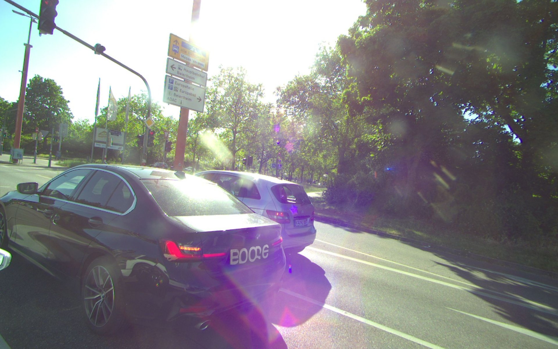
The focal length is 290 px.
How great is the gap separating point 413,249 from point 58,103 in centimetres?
6909

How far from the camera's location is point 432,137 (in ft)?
37.8

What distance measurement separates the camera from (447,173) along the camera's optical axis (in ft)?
56.9

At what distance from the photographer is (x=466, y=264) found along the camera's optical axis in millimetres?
7861

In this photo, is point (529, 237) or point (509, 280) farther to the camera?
point (529, 237)

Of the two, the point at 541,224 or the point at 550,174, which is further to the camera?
the point at 550,174

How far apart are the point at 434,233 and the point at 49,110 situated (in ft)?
227

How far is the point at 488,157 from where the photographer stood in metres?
14.8

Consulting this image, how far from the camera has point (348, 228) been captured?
12.0 m

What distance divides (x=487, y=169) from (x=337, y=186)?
7.97m

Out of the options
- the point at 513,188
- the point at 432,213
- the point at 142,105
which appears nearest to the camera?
the point at 432,213

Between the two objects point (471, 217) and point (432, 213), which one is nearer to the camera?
point (471, 217)

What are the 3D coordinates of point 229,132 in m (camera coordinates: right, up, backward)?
(-7.12, 6.72, -39.96)

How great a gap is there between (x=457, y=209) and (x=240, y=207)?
11787 mm

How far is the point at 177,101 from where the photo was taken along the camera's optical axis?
12.8 m

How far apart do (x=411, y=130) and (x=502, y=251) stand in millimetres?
5237

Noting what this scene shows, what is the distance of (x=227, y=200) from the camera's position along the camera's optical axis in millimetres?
3318

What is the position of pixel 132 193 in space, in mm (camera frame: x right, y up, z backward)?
(-1381, -103, -2672)

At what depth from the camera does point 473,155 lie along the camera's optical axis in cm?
1487

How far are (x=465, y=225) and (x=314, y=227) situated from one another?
28.3 ft

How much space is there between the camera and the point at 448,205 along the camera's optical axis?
1272cm

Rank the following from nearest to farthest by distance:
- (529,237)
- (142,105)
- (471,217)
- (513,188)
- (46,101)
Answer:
1. (529,237)
2. (471,217)
3. (513,188)
4. (142,105)
5. (46,101)

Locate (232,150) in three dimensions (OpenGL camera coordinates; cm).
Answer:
(-594, 382, -3535)
